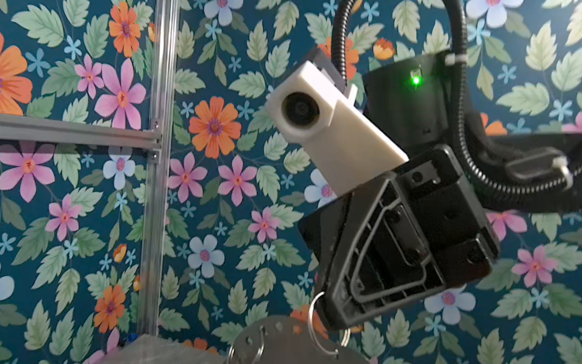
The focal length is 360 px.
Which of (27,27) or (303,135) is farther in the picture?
(27,27)

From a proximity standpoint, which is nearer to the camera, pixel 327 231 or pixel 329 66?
pixel 327 231

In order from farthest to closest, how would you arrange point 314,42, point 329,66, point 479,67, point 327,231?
point 314,42 > point 479,67 > point 329,66 > point 327,231

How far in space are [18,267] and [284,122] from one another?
521 millimetres

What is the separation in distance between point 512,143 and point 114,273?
2.327 feet

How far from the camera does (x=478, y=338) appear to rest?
677 millimetres

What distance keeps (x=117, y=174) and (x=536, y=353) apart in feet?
2.754

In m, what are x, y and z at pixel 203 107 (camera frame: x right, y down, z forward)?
(-0.191, -0.149, 0.782)

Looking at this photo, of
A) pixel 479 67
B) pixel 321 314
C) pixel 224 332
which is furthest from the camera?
pixel 224 332

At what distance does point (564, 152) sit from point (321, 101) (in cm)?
19.2

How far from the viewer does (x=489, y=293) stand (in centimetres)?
66.9

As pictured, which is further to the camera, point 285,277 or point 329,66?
point 285,277

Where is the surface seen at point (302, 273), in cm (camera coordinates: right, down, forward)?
(2.1, 17.9, 74.8)

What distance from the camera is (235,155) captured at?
0.769m

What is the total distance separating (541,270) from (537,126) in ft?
0.778

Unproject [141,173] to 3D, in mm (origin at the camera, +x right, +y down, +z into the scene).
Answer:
(-320, -16, 766)

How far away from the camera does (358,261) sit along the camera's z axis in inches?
6.73

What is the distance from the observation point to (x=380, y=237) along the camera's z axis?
201 millimetres

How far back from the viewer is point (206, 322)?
2.636ft

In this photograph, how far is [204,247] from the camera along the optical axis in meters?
0.796

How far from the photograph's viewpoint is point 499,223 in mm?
661

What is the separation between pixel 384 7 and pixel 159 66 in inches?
18.31

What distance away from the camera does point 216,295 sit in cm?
79.4
